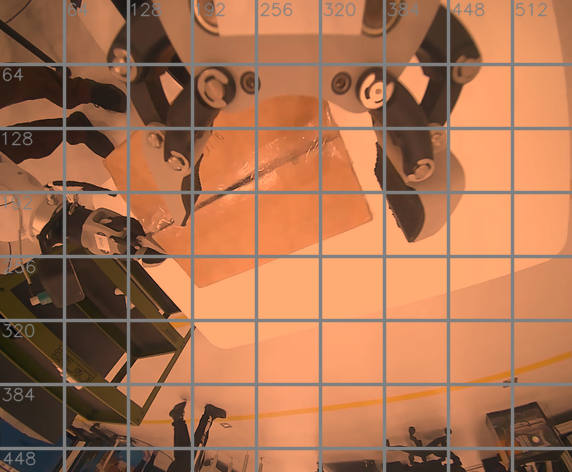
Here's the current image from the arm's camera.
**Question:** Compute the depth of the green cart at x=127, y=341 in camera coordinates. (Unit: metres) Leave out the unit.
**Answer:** 1.07

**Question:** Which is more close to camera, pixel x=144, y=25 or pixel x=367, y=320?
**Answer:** pixel x=144, y=25

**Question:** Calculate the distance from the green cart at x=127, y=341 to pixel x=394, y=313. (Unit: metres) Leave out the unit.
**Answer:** 1.54

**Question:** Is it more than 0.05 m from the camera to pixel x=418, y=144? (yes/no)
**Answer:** yes

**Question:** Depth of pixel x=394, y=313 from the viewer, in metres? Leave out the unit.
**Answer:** 1.33

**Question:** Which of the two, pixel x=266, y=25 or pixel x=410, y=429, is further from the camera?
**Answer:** pixel x=410, y=429

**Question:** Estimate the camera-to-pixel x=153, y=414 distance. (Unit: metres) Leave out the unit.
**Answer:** 2.63

